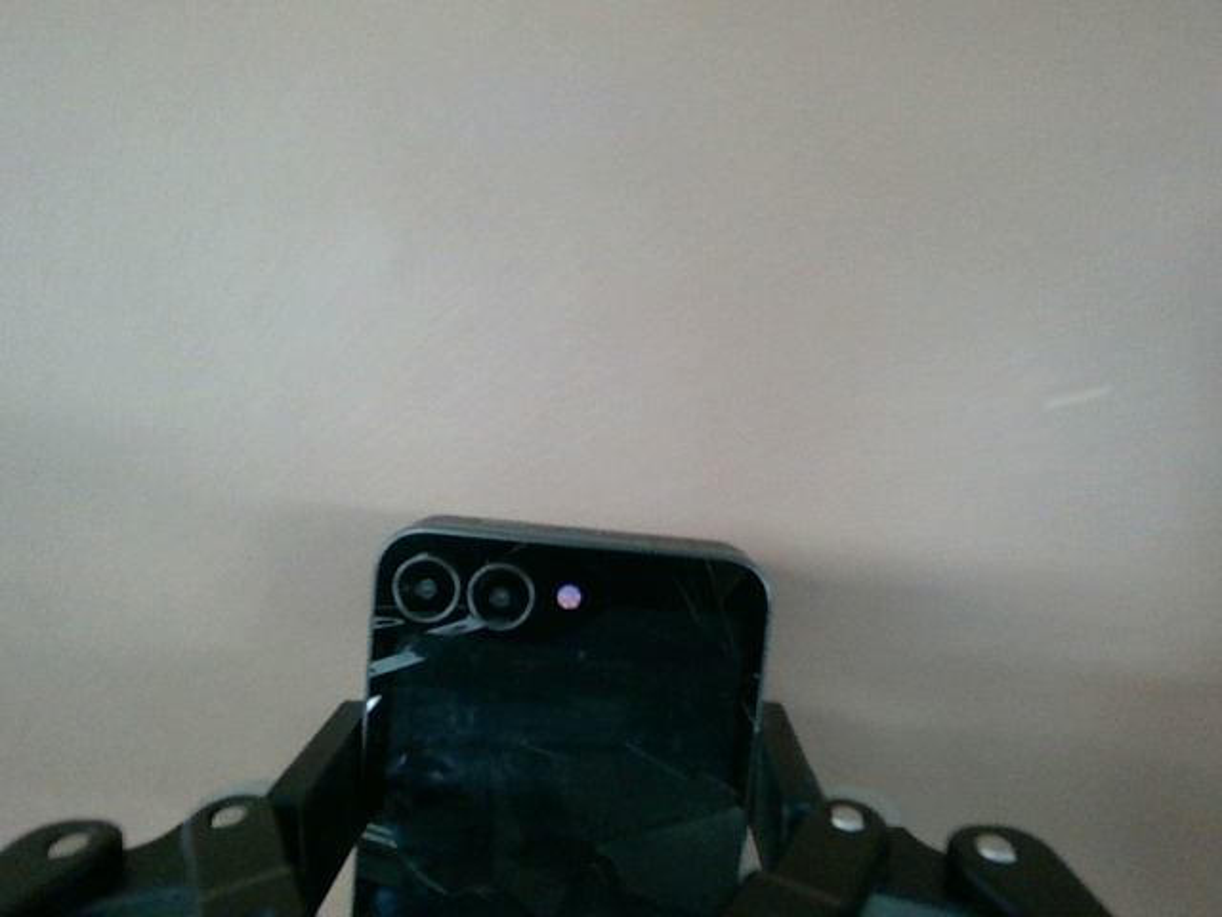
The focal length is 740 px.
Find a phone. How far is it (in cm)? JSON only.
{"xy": [562, 707], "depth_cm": 13.9}
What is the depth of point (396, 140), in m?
0.204
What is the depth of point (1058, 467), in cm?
21.3
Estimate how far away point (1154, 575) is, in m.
0.215
